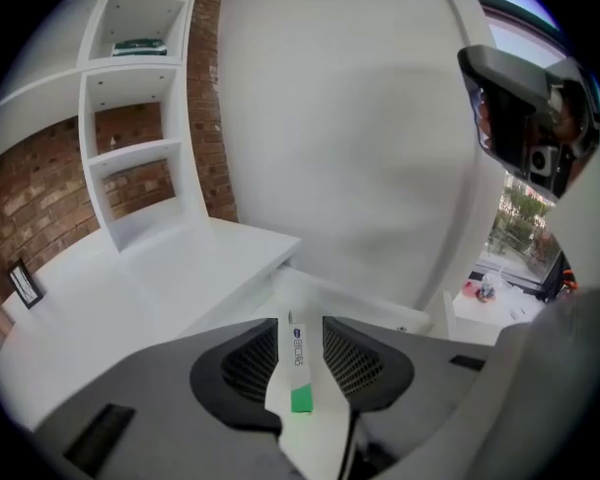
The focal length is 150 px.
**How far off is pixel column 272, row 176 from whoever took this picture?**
~62.9 centimeters

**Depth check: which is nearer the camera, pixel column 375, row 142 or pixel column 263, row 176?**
pixel column 375, row 142

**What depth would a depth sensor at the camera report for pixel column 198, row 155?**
~61.6 centimeters

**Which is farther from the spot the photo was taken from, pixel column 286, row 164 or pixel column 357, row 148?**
pixel column 286, row 164

